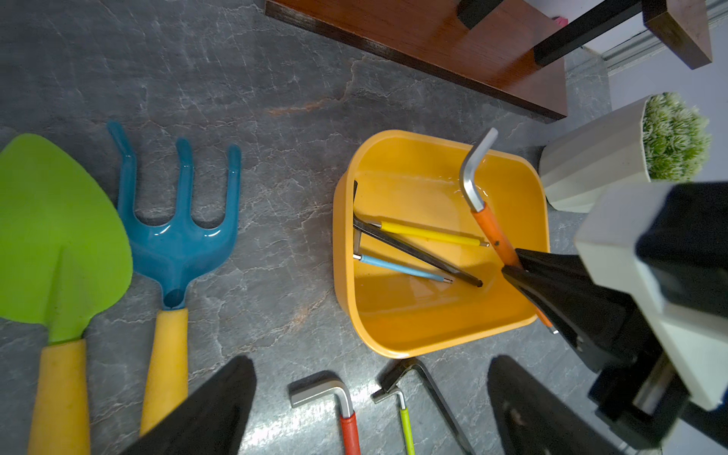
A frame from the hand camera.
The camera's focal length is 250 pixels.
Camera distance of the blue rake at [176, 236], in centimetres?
Somewhere near 17.8 centimetres.
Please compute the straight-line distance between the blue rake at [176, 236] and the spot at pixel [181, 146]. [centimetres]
Best guess: 5.8 centimetres.
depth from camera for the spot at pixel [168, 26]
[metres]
Maybe 0.190 metres.
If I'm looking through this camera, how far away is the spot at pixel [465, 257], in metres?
0.307 metres.
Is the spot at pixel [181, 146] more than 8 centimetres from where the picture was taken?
Yes
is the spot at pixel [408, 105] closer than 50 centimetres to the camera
Yes
